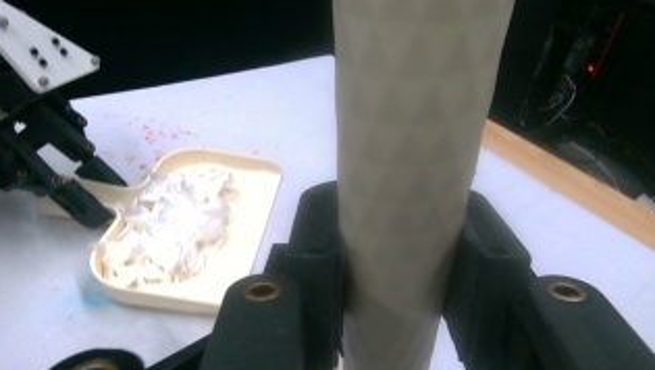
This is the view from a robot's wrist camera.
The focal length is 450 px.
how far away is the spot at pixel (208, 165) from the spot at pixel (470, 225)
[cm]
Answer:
37.1 cm
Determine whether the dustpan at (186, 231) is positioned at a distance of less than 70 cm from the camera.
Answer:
Yes
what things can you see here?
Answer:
two robot grippers, a patterned grey object, a cream dustpan, white scraps, a white tabletop
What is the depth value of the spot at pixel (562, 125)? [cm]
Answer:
187.4 cm
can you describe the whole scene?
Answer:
a black gripper in the foreground holds a tall, pale grey object with a triangle pattern on it. to the left, another robot arm grips the handle of a cream dustpan-like tray with crumpled white bits in it. it's all over a white surface with some reddish specks and a faint blue stain, and the background is dark.
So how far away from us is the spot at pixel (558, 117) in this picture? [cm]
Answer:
182.6 cm
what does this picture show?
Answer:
two robot grippers at work over a white table, one holding a cream scoop full of white scraps and the other a textured grey object.
